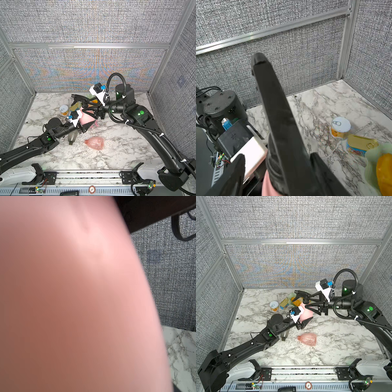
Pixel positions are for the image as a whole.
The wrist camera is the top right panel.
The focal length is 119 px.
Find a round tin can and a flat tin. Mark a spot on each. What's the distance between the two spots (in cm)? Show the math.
Round tin can: pixel (340, 128), depth ≈ 50.3 cm
Flat tin: pixel (361, 143), depth ≈ 45.5 cm
Gap in the image plane ≈ 6.8 cm
Depth gap = 50.3 − 45.5 = 4.8 cm
Straight-line distance = √(gap in the image plane² + depth gap²) = √(6.8² + 4.8²) = 8.3 cm
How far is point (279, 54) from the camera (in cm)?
69.9
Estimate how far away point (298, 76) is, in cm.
81.2
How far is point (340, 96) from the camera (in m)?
0.71
